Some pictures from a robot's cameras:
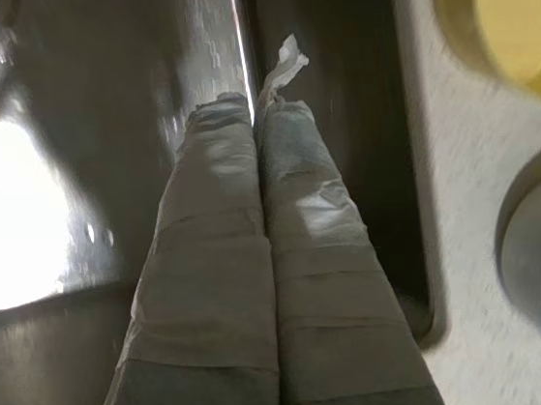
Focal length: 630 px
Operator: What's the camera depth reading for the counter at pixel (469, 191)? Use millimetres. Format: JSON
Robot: {"result_mm": 377}
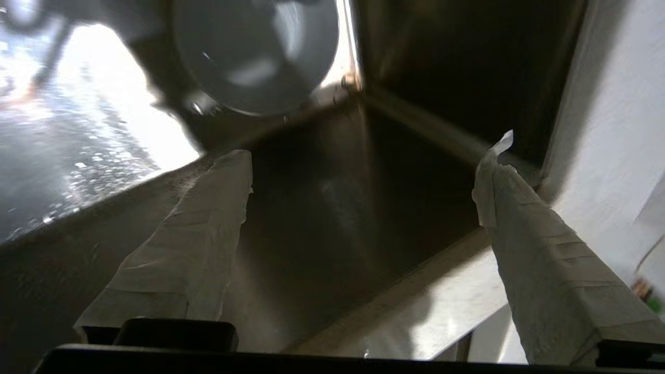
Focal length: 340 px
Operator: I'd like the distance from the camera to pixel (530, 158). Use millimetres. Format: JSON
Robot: {"result_mm": 219}
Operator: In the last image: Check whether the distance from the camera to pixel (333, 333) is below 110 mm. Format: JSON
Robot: {"result": false}
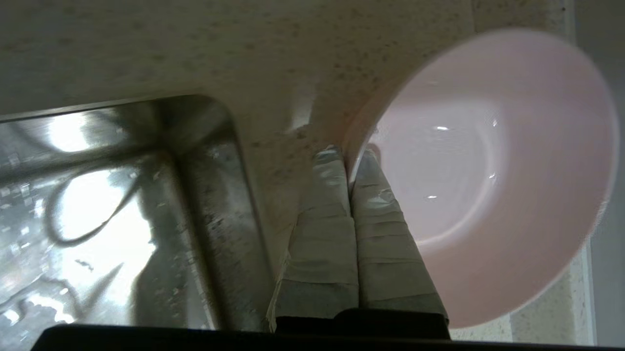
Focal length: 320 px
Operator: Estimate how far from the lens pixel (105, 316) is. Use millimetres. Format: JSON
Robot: {"result_mm": 282}
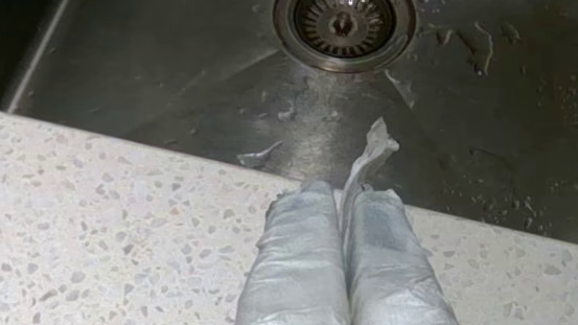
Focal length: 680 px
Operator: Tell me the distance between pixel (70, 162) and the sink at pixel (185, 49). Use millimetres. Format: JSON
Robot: {"result_mm": 333}
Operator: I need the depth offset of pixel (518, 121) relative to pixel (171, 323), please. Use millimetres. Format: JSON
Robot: {"result_mm": 315}
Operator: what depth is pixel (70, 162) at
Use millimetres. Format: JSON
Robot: {"result_mm": 243}
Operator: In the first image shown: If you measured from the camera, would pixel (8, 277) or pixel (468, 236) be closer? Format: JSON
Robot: {"result": "pixel (468, 236)"}
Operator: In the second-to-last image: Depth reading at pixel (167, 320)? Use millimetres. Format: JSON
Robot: {"result_mm": 302}
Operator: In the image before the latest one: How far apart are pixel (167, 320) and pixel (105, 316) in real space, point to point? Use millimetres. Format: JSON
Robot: {"result_mm": 52}
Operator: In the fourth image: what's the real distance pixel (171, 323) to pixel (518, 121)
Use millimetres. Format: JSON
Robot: {"result_mm": 389}
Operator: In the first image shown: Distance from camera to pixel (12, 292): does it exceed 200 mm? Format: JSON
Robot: {"result": true}
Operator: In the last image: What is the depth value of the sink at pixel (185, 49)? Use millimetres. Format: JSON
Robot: {"result_mm": 563}
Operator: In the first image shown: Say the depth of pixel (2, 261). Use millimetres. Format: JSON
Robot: {"result_mm": 487}
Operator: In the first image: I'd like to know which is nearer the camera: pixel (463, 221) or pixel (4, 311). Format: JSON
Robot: {"result": "pixel (463, 221)"}
